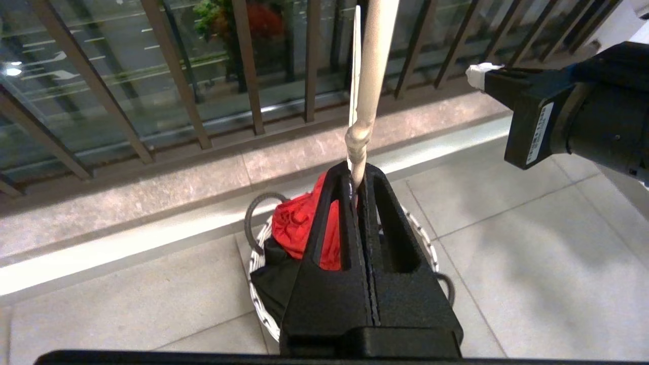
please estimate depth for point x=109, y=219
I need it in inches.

28.6

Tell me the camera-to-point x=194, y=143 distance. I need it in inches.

30.4

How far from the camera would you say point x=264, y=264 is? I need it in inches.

27.1

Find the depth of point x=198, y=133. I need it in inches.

28.5

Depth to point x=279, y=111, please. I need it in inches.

31.8

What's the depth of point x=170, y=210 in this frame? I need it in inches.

29.8

